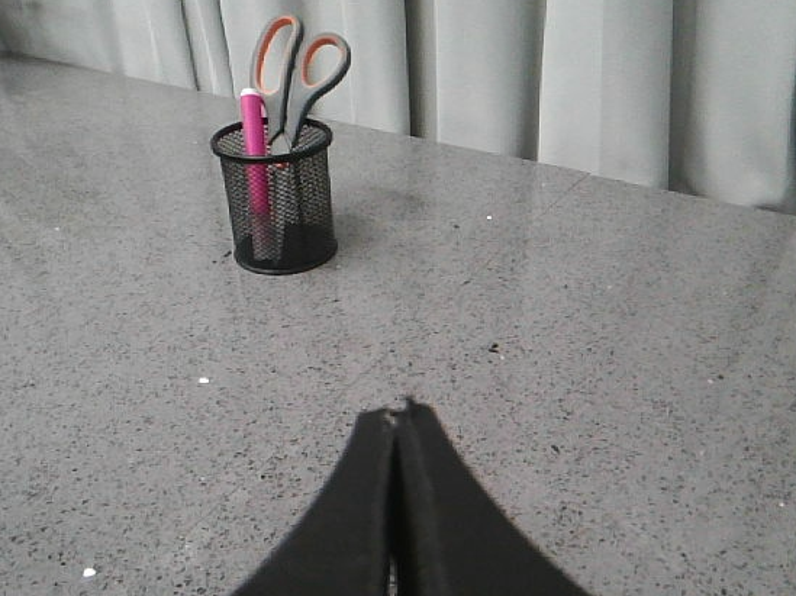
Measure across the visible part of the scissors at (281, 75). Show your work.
Real span ≈ 6.0 cm
Endpoints: (254, 56), (315, 100)
Apparent span = sqrt((315 - 254)^2 + (100 - 56)^2) = 75 px
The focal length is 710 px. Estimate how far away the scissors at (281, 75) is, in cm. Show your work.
Depth = focal length * real span / apparent span = 710 * 6.0 / 75 = 56.8 cm
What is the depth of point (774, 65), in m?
0.593
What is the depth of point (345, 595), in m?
0.066
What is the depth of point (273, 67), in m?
0.554
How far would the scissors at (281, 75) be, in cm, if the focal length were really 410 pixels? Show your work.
Depth = focal length * real span / apparent span = 410 * 6.0 / 75 = 32.8 cm
